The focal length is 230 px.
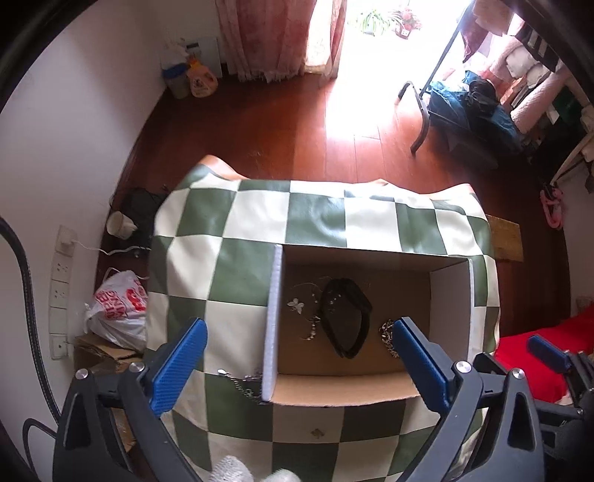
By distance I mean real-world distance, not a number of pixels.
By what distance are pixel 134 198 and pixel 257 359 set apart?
2.885ft

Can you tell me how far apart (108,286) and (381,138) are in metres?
1.198

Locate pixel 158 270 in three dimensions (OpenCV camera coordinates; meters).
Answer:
(-0.190, 0.025, 0.266)

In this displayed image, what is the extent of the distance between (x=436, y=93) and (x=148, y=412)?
1243mm

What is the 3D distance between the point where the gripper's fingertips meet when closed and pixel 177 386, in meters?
0.080

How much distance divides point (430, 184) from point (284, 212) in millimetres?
831

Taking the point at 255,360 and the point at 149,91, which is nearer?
the point at 255,360

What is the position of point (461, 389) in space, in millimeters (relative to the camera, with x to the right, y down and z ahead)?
(55, 47, 52)

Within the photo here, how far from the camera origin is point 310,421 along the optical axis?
19.5 cm

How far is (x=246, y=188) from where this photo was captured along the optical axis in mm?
307

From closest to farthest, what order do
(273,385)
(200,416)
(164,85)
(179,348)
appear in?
(179,348), (273,385), (200,416), (164,85)

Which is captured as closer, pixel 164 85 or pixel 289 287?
pixel 289 287

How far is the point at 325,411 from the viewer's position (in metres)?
0.198

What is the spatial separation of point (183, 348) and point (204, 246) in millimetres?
192

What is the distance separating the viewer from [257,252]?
0.256 meters

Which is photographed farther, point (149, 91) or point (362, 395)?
point (149, 91)

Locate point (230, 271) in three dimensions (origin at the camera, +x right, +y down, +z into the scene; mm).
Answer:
(-74, 21, 242)

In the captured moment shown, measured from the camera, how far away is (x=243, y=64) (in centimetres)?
82.4

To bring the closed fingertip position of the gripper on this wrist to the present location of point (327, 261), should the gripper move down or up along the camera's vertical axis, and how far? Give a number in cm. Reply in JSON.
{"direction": "up", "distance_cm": 2.7}

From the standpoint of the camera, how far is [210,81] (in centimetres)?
83.2

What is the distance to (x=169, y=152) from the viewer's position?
0.817 meters

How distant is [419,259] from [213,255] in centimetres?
21.7

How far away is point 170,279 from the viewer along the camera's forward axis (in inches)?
9.81

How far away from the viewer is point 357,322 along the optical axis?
0.720 feet

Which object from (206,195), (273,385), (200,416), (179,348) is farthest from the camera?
(206,195)

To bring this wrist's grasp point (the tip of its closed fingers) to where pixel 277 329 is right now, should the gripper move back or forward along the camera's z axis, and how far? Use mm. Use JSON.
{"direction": "forward", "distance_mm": 42}

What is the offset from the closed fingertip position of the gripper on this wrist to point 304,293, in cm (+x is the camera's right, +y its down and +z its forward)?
(0.7, 0.6, 9.4)
